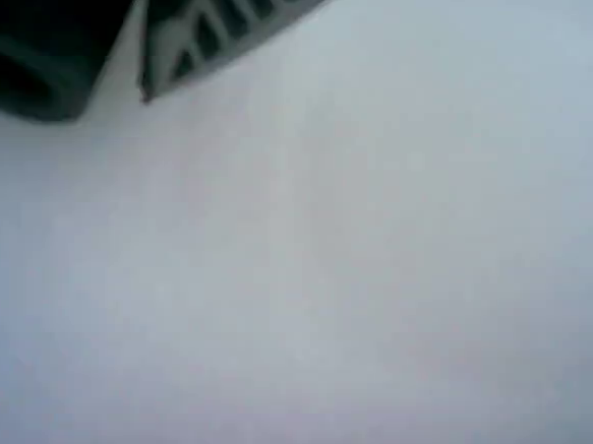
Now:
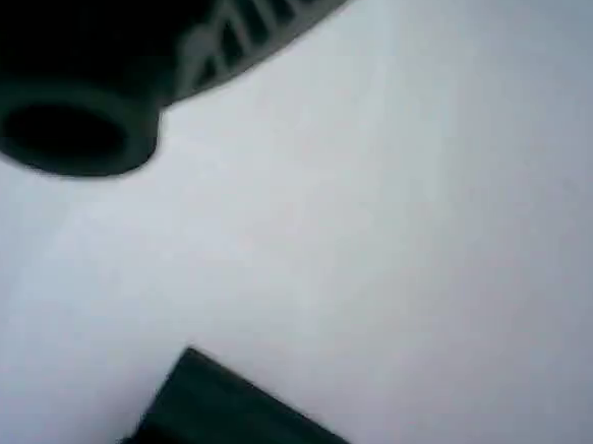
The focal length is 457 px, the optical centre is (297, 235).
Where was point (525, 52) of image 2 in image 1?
out of view
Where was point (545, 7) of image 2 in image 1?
out of view
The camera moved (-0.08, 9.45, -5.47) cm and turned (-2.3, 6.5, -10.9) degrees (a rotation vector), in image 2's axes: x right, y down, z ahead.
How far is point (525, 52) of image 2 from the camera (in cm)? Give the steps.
Same point in image 1: out of view, so can't triangulate
Estimated depth ≈ 19.4 cm
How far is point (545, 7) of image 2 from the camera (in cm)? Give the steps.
Same point in image 1: out of view, so can't triangulate
Estimated depth ≈ 18.9 cm
